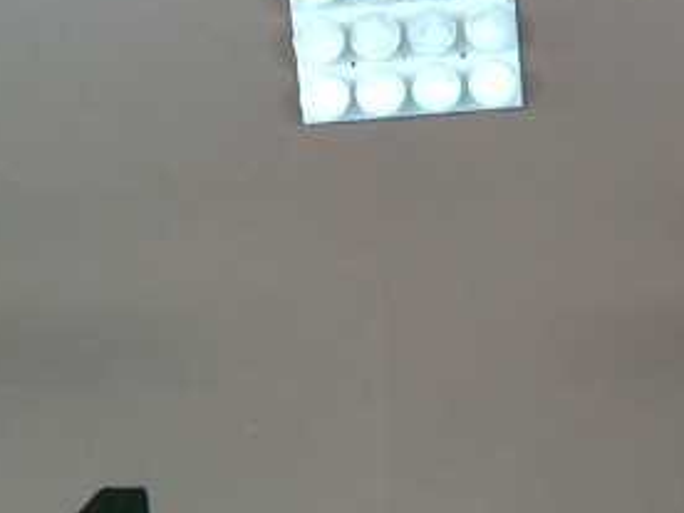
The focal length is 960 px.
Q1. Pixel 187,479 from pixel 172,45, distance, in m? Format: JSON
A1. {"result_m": 0.271}

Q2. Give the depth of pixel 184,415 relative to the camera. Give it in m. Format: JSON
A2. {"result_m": 0.631}

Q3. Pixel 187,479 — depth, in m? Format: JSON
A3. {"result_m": 0.642}

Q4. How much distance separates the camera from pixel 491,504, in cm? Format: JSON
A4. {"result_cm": 61.4}

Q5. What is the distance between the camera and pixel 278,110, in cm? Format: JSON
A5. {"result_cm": 57.0}

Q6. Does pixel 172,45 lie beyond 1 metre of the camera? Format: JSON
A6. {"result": false}

